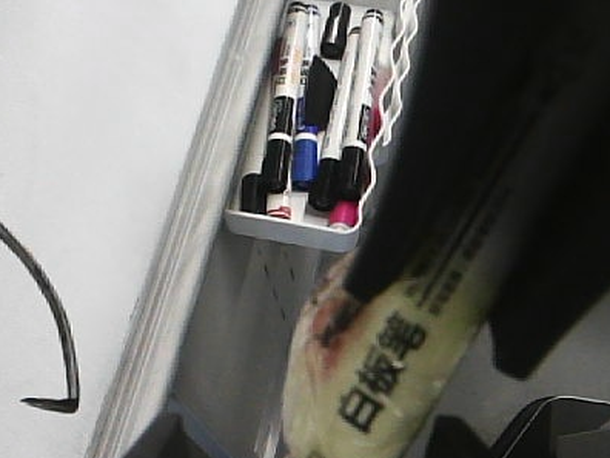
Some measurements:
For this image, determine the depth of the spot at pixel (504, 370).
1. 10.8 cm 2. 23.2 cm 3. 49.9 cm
1
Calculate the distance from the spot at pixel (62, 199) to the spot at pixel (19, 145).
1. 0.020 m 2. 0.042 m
1
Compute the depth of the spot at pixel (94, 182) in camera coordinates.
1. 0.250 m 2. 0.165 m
1
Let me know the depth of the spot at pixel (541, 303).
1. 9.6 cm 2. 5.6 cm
1
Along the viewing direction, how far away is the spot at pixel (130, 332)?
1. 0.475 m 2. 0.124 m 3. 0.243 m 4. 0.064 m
3
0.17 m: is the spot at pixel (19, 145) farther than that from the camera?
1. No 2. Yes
2
